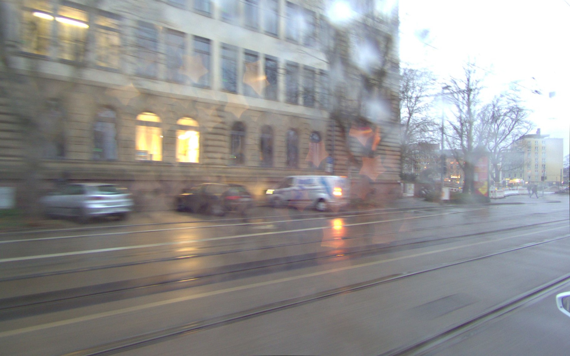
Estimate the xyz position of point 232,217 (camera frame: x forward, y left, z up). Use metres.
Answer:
(12.66, 2.39, -1.54)

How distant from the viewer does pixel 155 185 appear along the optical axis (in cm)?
1701

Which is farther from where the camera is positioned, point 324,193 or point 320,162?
point 320,162

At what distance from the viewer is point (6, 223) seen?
30.3 ft

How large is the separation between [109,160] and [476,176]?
2865cm

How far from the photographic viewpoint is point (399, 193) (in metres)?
28.0

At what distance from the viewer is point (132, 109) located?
54.2 ft

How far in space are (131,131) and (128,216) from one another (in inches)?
267

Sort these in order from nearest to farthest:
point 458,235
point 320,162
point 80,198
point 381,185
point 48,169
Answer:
point 458,235, point 80,198, point 48,169, point 320,162, point 381,185

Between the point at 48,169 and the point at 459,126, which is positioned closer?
the point at 48,169

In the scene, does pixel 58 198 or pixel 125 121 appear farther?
pixel 125 121

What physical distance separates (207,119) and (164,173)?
422 centimetres

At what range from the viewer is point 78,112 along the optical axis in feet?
49.9

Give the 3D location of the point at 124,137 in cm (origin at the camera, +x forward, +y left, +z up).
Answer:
(1633, 908, 229)

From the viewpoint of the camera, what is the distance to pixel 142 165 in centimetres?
1679

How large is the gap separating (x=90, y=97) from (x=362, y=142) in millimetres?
15587

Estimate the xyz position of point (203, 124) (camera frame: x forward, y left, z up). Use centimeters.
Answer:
(1865, 535, 344)

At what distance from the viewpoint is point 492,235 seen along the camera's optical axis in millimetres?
8011

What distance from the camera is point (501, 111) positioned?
928 inches

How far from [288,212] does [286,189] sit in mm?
2926

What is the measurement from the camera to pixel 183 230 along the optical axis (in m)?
8.76

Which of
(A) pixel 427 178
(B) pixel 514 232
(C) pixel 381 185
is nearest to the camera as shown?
(B) pixel 514 232

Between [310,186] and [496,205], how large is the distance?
1334 inches
